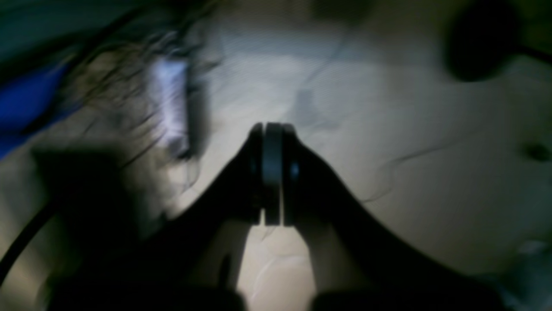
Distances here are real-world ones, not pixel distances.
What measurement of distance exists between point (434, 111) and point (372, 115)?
5.7 centimetres

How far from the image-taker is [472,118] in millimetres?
218

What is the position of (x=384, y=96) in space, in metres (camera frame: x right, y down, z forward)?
(0.095, -0.052, 0.205)

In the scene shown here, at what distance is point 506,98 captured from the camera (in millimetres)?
212

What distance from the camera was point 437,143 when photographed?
226mm

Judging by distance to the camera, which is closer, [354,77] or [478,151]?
[354,77]

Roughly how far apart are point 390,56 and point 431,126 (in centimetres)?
7.8

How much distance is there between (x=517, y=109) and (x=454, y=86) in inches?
2.89

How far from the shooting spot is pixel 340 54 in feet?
0.620

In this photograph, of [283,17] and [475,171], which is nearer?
[283,17]

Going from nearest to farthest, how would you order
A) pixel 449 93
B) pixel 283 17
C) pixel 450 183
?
pixel 283 17 < pixel 449 93 < pixel 450 183

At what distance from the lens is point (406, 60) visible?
7.65 inches

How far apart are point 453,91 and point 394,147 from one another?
0.068 meters

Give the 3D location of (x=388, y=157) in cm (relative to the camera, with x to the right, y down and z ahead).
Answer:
(10.9, 0.1, 22.9)

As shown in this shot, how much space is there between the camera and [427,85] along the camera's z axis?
0.203 metres

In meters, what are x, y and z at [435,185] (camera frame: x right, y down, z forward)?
(0.167, 0.031, 0.246)

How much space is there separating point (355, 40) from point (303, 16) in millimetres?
45

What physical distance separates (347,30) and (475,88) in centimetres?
12.9

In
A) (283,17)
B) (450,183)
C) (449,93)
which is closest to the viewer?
(283,17)

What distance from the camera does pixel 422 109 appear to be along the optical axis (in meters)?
0.212

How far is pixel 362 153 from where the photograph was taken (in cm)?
22.6

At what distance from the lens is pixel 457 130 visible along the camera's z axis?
222mm

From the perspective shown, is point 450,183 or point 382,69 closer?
point 382,69
